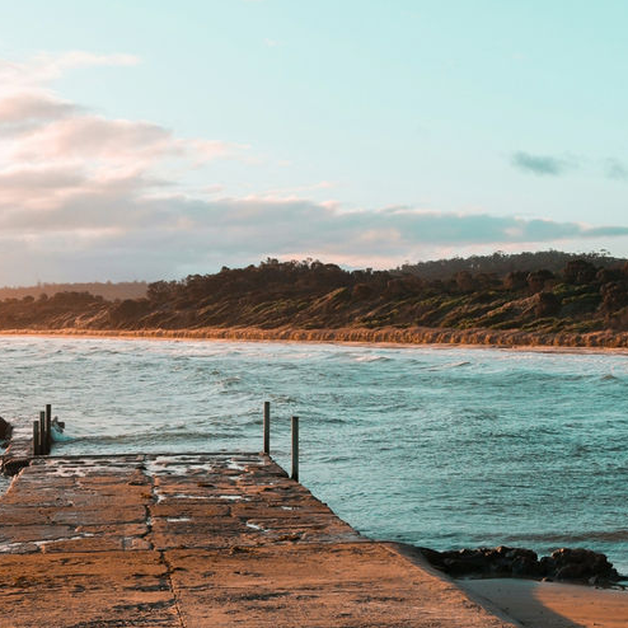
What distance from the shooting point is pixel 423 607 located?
21.2 ft

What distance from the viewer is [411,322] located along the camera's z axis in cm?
7078

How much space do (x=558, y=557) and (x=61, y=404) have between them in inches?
975

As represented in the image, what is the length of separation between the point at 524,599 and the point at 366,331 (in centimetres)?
6157

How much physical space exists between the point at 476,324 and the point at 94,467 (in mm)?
52536

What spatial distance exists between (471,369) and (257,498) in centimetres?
2853

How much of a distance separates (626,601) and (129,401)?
25215mm

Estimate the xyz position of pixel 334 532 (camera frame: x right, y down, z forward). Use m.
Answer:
(0.20, 2.04, 9.27)

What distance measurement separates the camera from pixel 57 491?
11.9 m

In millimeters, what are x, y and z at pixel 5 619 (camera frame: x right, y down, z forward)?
(-1906, 1890, 6106)

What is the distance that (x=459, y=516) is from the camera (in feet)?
45.5

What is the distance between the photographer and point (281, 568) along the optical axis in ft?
25.2

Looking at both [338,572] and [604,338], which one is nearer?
[338,572]

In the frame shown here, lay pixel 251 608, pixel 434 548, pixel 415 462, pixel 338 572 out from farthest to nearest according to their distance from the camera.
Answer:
pixel 415 462
pixel 434 548
pixel 338 572
pixel 251 608

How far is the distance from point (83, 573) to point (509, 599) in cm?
392

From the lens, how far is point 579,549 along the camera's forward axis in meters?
10.3

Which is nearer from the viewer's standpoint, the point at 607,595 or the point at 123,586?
the point at 123,586

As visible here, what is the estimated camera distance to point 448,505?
14.7m

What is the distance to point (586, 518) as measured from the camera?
545 inches

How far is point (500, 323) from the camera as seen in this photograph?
63715 mm

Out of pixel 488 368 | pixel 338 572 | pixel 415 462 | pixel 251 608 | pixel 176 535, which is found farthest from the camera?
pixel 488 368

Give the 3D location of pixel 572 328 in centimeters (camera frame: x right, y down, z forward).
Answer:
(1527, 87, 5864)

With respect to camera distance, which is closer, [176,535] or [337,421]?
[176,535]
